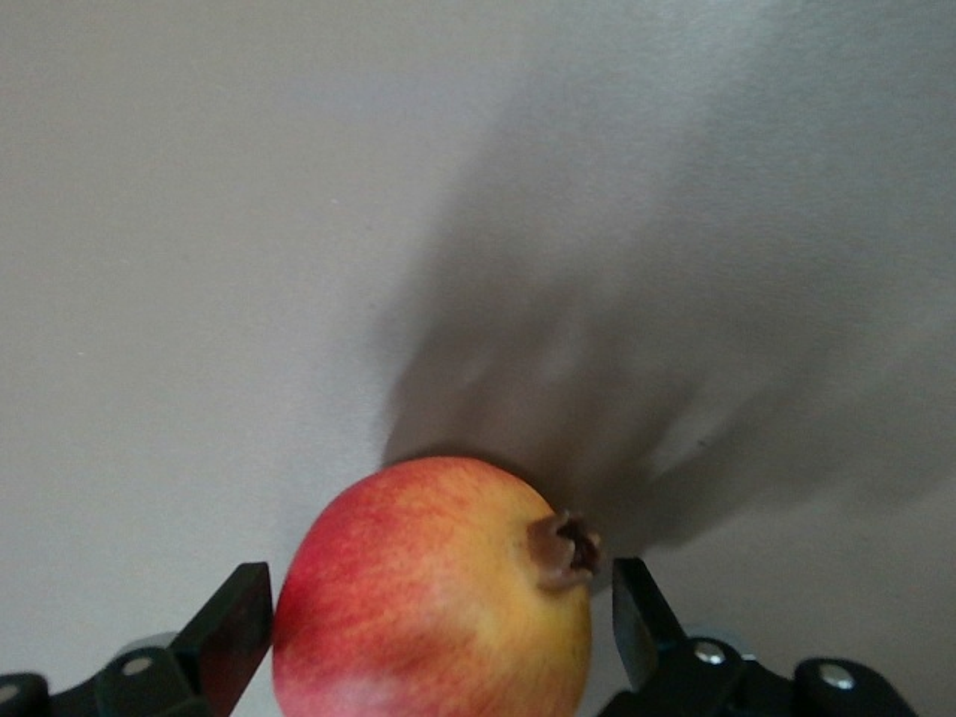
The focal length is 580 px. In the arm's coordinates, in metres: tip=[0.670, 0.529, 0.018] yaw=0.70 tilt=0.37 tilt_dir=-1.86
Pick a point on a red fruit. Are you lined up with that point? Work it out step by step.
Red fruit: at (433, 601)
Spot straight below the gripper: (463, 535)
Error right in the image ≈ 0.013 m, after correcting for the viewing angle (in raw pixels, the point is left of the landing spot)
Error up in the image ≈ 0.023 m, after correcting for the viewing angle (in raw pixels, the point is below the landing spot)
Image right, in the arm's axes = (cos(yaw), sin(yaw)) = (cos(0.70), sin(0.70)) = (0.765, 0.644)
Image up, in the arm's axes = (-sin(yaw), cos(yaw)) = (-0.644, 0.765)
Move = error right × image right + error up × image up = 0.013 × (0.765, 0.644) + 0.023 × (-0.644, 0.765) = (-0.005, 0.026) m
New position = tip + move = (0.670, 0.529) + (-0.005, 0.026) = (0.665, 0.555) m
Distance to move = √((-0.005)² + 0.026²) = 0.026 m
Lined up (within 0.02 m)? 0.026 ≥ 0.02, so no
